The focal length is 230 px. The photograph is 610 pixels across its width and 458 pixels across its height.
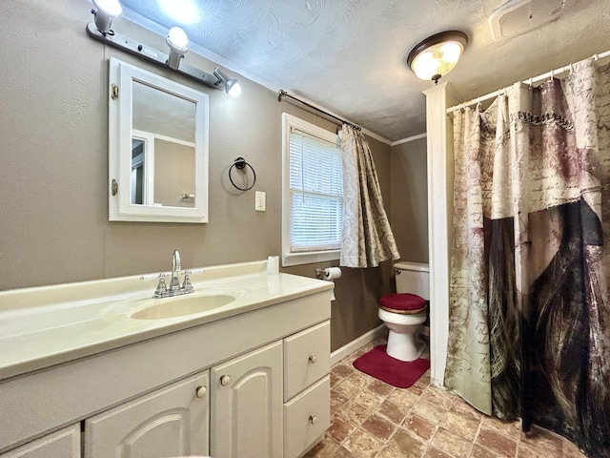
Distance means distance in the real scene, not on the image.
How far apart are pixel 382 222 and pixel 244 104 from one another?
144 centimetres

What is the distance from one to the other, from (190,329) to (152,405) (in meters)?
0.22

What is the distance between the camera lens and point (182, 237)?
1.19m

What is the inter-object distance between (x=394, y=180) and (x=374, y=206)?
775 millimetres

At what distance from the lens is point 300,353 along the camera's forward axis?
1.06m

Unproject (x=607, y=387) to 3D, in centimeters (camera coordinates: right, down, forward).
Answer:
(141, 74, 108)

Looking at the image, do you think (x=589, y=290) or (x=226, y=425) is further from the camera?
(x=589, y=290)

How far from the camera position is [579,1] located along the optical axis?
1020 millimetres

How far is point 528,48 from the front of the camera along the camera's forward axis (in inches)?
50.6

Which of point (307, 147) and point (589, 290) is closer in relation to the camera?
point (589, 290)

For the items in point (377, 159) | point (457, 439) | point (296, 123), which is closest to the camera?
point (457, 439)

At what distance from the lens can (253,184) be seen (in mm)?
1461

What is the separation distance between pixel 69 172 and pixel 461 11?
181cm

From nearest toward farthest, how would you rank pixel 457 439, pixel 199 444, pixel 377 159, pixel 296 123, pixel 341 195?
pixel 199 444 < pixel 457 439 < pixel 296 123 < pixel 341 195 < pixel 377 159

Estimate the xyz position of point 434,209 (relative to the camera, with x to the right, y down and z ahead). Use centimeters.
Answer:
(92, -14, 166)

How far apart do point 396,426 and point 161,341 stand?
4.47 feet

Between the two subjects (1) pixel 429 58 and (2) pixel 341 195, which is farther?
(2) pixel 341 195

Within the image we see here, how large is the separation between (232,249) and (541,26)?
1950 millimetres

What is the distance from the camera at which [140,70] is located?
106 centimetres

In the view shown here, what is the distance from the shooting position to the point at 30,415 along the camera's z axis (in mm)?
513

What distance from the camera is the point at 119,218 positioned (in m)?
1.00

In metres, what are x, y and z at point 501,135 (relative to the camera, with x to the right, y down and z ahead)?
(1.18, -0.56, 1.40)

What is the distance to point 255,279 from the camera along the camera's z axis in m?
1.33
